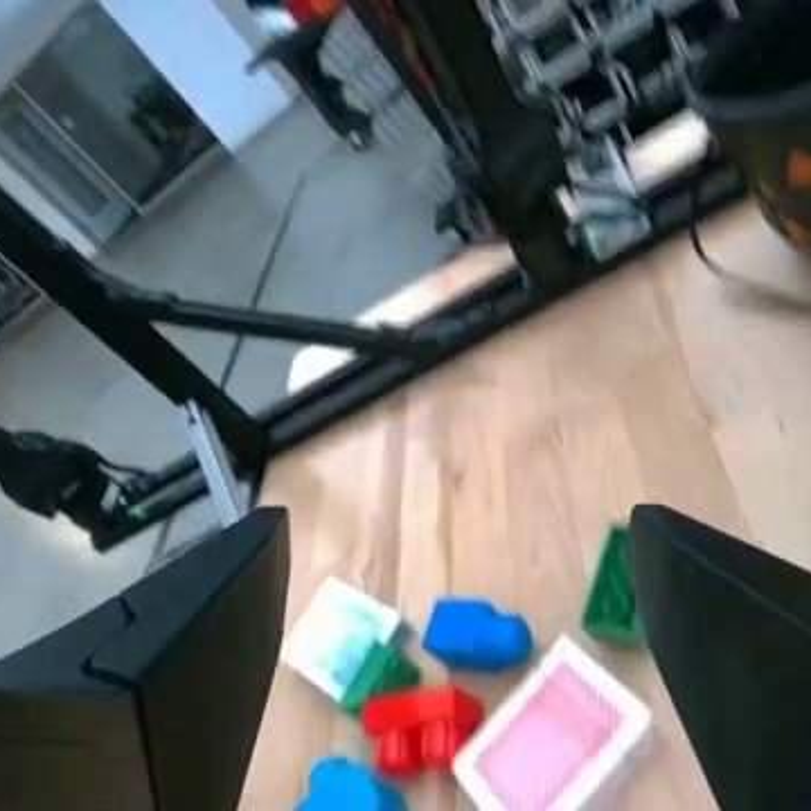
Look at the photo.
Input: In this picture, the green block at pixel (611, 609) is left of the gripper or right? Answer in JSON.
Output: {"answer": "right"}
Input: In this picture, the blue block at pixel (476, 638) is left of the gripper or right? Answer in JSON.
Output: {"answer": "right"}
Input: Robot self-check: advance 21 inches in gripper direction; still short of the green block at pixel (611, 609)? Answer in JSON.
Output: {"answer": false}
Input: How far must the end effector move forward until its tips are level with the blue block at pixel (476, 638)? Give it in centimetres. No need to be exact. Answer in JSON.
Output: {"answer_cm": 24}
